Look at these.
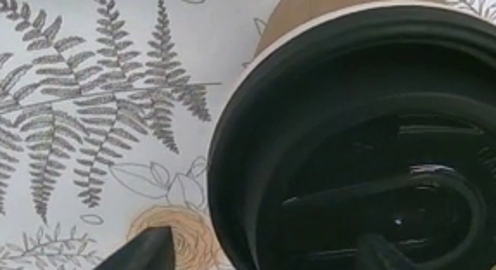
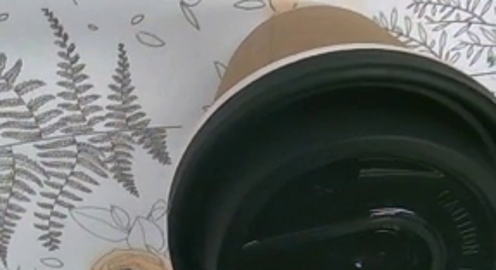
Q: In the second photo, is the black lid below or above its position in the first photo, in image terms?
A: below
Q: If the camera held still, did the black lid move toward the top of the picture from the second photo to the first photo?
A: yes
